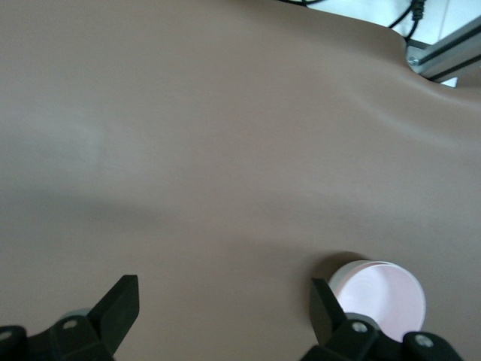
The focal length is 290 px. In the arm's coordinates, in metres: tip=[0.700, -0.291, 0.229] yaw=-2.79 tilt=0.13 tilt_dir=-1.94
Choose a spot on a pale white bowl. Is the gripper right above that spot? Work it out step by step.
Pale white bowl: pixel (378, 289)
Going straight down, the gripper lands at: (221, 233)
Offset right in the image: about 0.212 m
Offset up in the image: about -0.085 m
Image right, in the arm's axes = (cos(yaw), sin(yaw)) = (cos(-2.79), sin(-2.79)) = (-0.939, -0.344)
Image up, in the arm's axes = (-sin(yaw), cos(yaw)) = (0.344, -0.939)
Move = offset right * image right + offset up * image up = 0.212 * (-0.939, -0.344) + (-0.085) * (0.344, -0.939) = (-0.228, 0.007) m
New position = tip + move = (0.700, -0.291) + (-0.228, 0.007) = (0.472, -0.284) m
Length of the move = sqrt((-0.228)^2 + 0.007^2) = 0.228 m
Lined up (within 0.02 m)? 0.228 >= 0.02, so no
